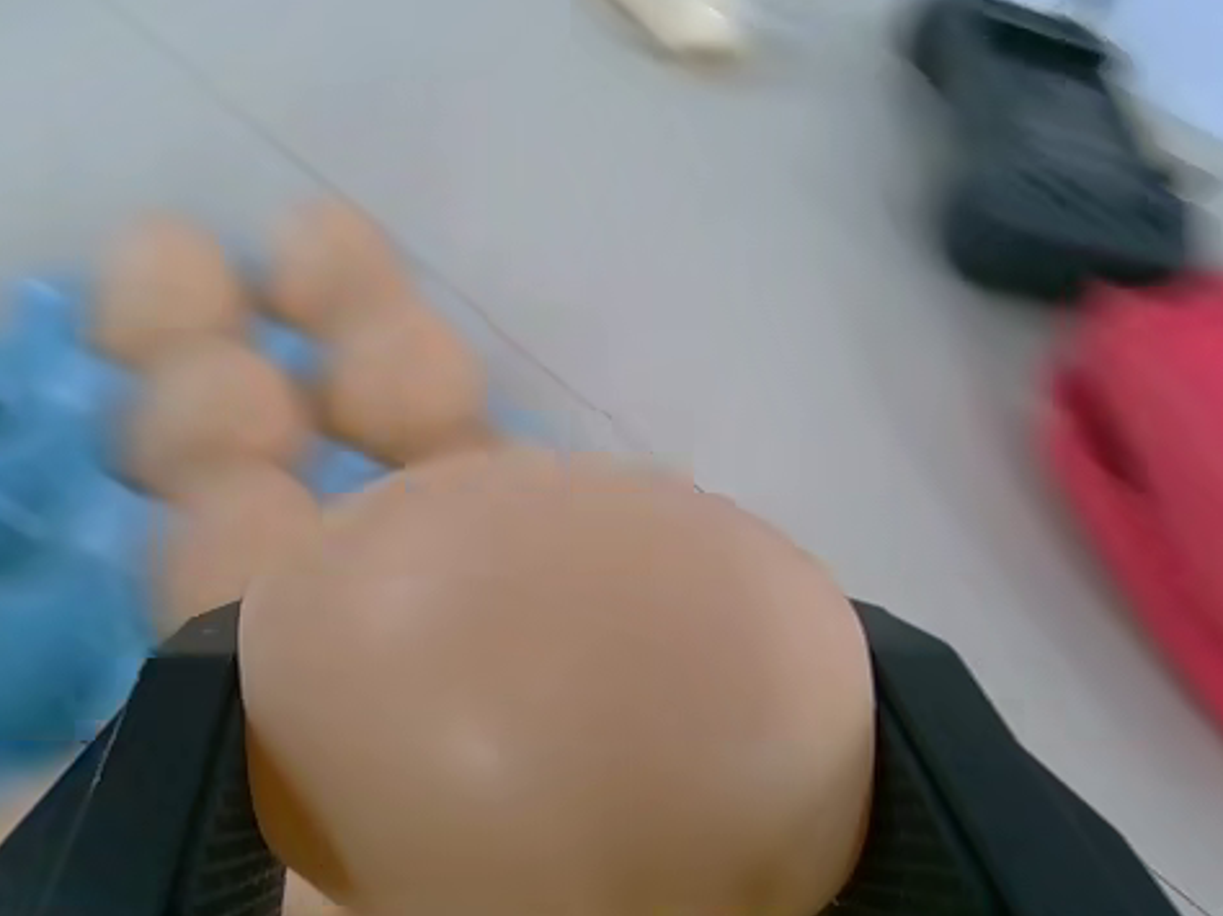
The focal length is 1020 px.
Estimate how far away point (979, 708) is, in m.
0.07
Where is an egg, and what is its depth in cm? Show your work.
Position in the image: (558, 695)
Endpoints: (248, 719), (873, 719)
Apparent span = 873 - 248 = 625 px
Real span ≈ 4.5 cm
Depth = focal length × real span / apparent span = 1020 × 4.5 / 625 = 7.3 cm
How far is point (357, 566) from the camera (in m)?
0.08
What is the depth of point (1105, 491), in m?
0.29
